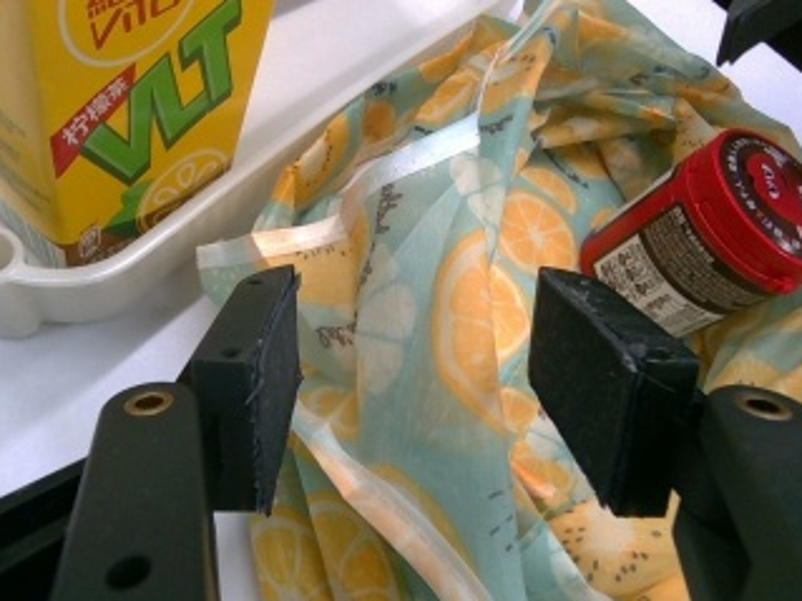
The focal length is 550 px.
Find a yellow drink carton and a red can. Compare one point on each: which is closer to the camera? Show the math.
Yellow drink carton: at (101, 84), depth ≈ 11.5 cm
Red can: at (730, 235), depth ≈ 19.2 cm
Compare the depths: 11.5 < 19.2
Answer: yellow drink carton
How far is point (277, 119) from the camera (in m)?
0.229
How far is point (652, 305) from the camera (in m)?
0.226
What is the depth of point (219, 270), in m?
0.155
